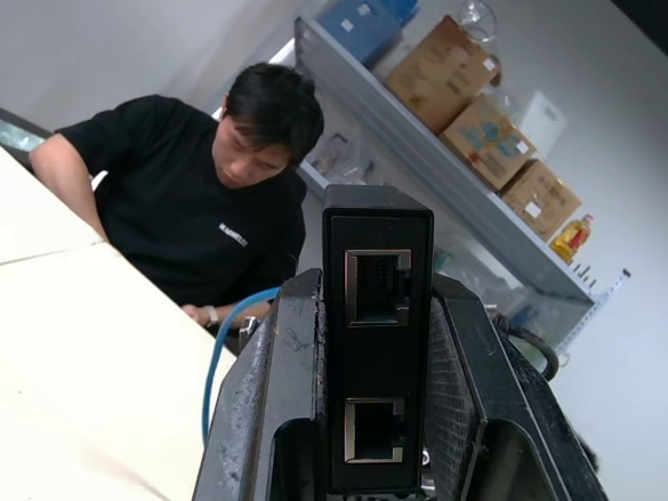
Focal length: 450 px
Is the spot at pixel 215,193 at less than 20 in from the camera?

No.

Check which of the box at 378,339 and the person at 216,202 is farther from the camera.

The person.

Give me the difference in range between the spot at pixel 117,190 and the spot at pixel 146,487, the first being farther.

~26.0 in.

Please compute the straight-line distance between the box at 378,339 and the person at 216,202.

~38.3 in.

